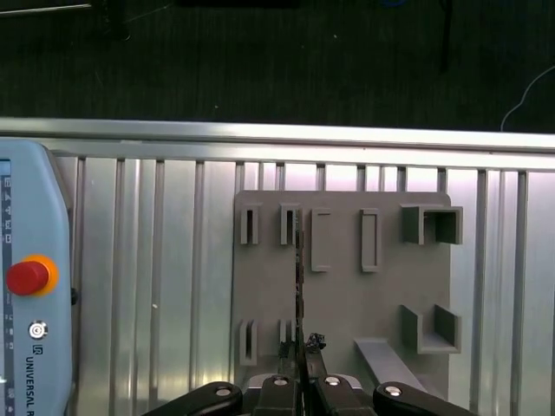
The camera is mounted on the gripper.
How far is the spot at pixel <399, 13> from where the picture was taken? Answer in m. 1.134 metres.
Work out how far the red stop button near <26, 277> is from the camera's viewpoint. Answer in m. 0.287 metres.
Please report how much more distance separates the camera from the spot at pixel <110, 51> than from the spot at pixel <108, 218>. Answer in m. 0.793 metres.
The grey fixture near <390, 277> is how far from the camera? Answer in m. 0.329 metres.
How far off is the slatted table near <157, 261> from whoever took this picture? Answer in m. 0.338 metres.
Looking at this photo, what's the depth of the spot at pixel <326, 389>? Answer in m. 0.111 metres.
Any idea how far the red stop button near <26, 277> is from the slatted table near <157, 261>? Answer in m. 0.107 metres.
